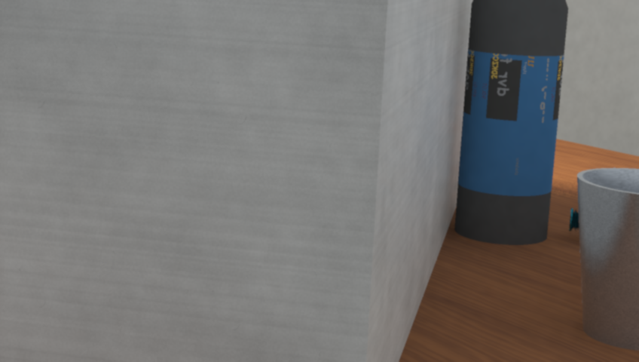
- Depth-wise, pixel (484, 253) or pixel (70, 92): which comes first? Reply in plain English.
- Of pixel (484, 253) and pixel (70, 92), the lower depth value goes to pixel (70, 92).
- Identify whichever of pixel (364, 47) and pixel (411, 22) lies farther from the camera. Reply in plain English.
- Of pixel (364, 47) and pixel (411, 22), the more distant from the viewpoint is pixel (411, 22).
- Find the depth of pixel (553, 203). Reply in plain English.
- From where the picture was taken, pixel (553, 203) is about 1003 mm away.
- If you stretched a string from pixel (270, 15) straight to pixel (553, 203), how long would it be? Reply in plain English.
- A straight line from pixel (270, 15) to pixel (553, 203) would be 626 mm long.
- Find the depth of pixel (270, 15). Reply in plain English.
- As far as I can tell, pixel (270, 15) is 433 mm from the camera.
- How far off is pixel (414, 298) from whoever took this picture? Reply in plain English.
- Looking through the camera, pixel (414, 298) is about 642 mm away.
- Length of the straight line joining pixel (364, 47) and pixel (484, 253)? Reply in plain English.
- distance from pixel (364, 47) to pixel (484, 253) is roughly 418 mm
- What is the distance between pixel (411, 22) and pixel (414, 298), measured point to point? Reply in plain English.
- Measured point to point, pixel (411, 22) and pixel (414, 298) are 201 mm apart.
